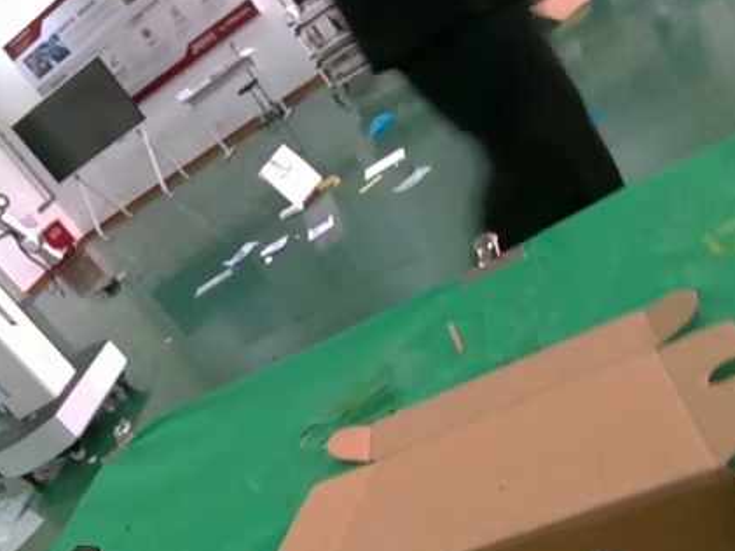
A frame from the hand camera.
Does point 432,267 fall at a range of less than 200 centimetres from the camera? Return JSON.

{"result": false}

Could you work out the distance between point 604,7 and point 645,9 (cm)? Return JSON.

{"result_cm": 47.1}

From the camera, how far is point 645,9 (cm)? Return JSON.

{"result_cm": 391.0}

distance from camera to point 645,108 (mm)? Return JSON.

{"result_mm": 2875}

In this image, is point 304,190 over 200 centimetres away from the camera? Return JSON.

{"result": true}

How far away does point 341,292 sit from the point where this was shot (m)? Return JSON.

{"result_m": 2.937}

